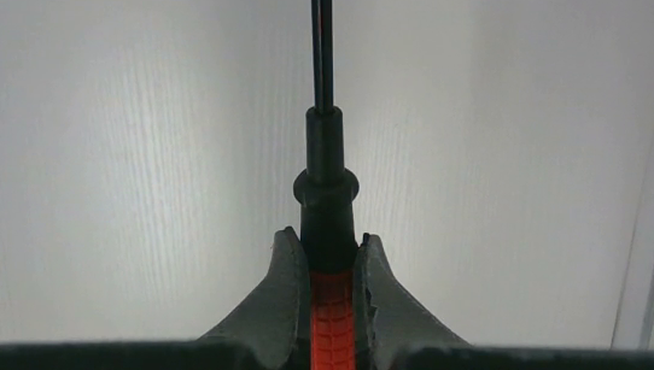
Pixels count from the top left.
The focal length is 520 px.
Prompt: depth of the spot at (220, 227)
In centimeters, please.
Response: 37.2 centimeters

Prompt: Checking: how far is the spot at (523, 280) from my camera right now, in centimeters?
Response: 38.1 centimeters

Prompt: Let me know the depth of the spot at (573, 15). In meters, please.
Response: 0.324 meters

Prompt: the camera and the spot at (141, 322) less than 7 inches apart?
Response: no

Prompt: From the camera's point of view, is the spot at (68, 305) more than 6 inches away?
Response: yes

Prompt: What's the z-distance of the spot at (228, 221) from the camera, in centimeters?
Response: 37.0 centimeters

